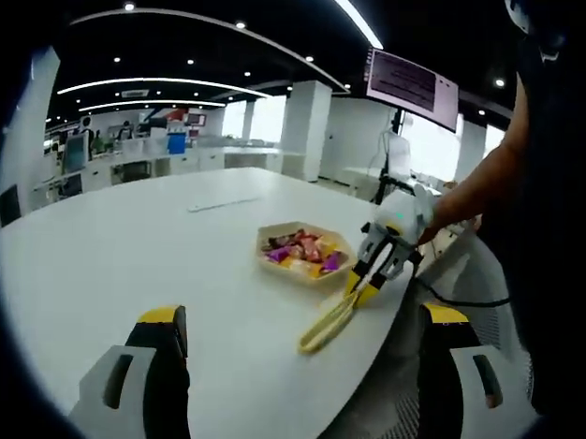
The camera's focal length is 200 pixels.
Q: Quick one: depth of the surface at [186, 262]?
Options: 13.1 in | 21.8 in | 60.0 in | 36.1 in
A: 13.1 in
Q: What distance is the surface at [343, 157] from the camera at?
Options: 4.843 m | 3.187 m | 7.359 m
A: 4.843 m
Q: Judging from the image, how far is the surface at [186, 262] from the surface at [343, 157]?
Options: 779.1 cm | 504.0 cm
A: 504.0 cm
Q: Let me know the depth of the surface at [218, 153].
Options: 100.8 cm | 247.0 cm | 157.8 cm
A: 247.0 cm
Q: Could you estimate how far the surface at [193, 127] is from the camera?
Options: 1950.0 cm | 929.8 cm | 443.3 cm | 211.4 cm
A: 443.3 cm
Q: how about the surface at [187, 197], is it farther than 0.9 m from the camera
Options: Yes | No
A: No
